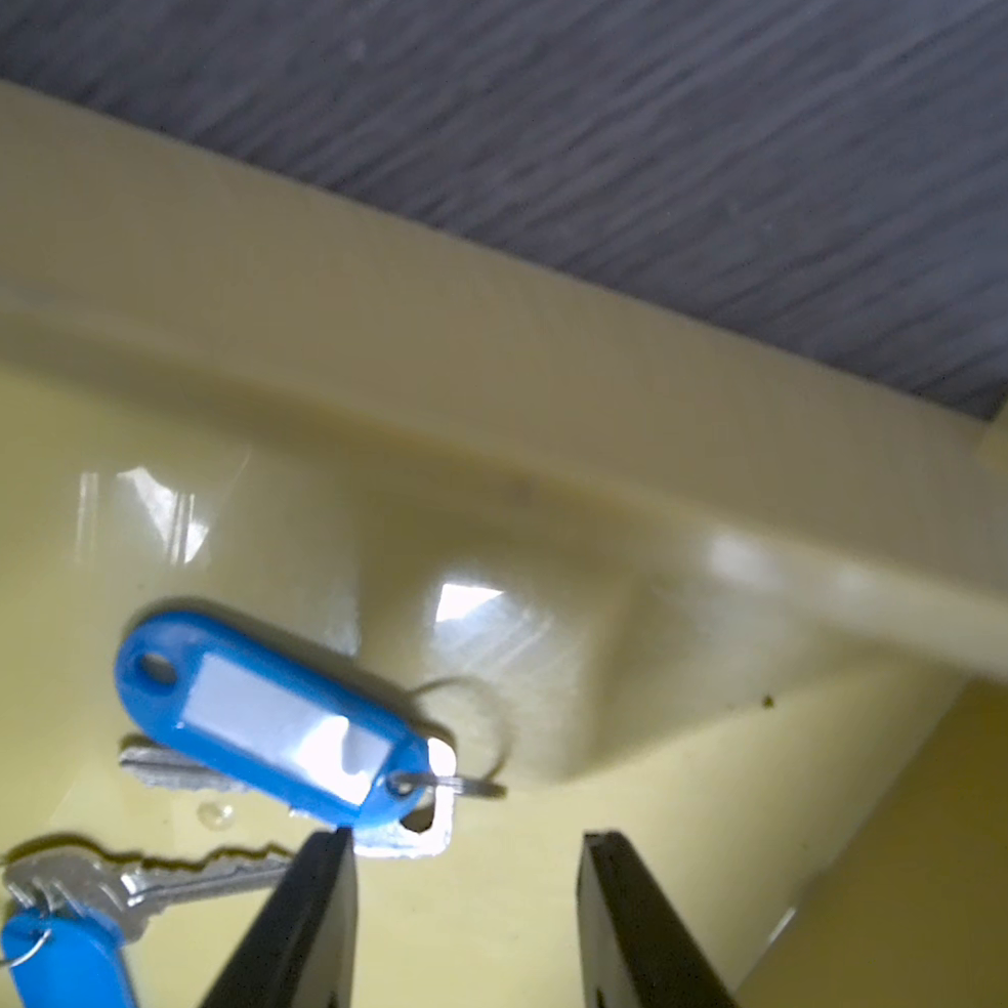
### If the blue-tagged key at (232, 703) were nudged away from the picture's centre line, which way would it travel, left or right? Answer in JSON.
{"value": "left"}

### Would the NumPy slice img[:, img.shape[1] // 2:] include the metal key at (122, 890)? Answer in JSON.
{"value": "no"}

